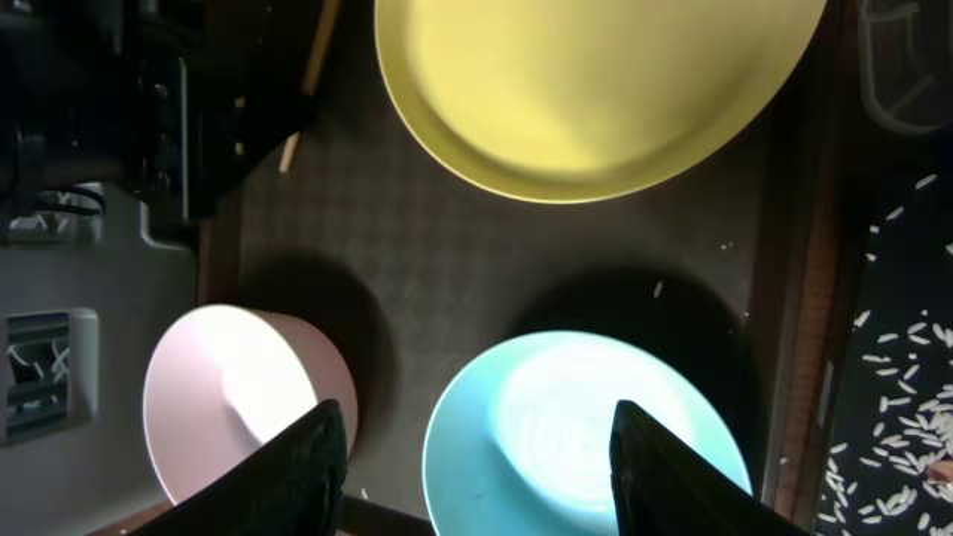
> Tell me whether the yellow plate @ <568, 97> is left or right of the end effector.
right
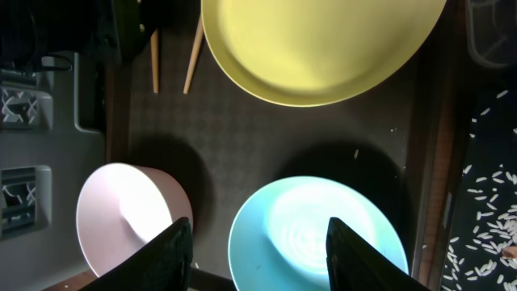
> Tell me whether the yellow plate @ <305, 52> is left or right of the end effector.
right
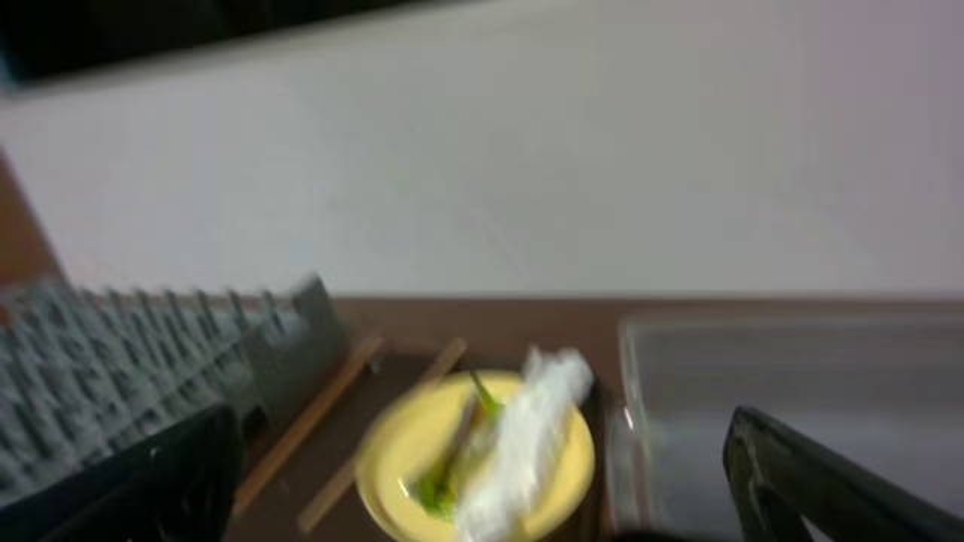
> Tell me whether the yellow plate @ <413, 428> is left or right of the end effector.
left
